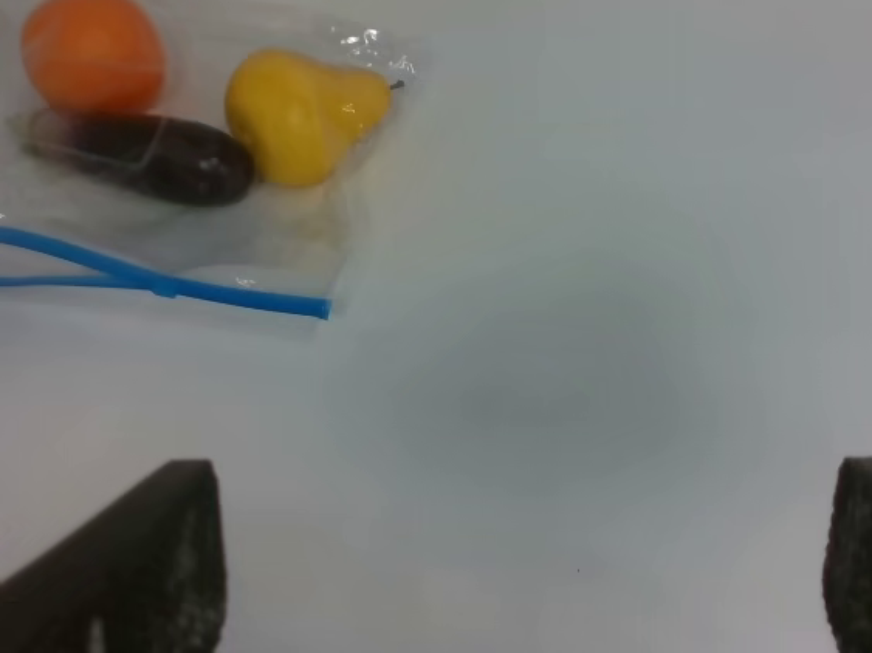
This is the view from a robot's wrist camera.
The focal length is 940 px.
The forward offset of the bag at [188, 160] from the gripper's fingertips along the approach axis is 0.406 m.
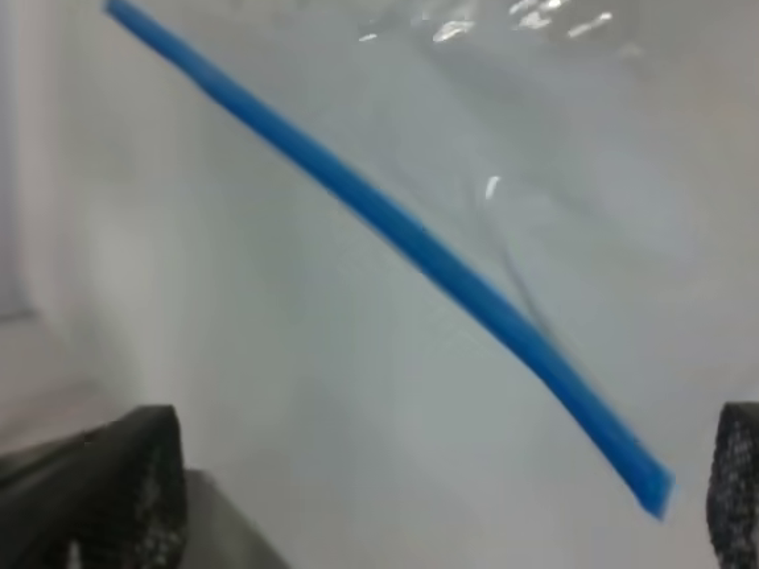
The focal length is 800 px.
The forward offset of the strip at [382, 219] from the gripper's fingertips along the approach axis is 0.231 m.
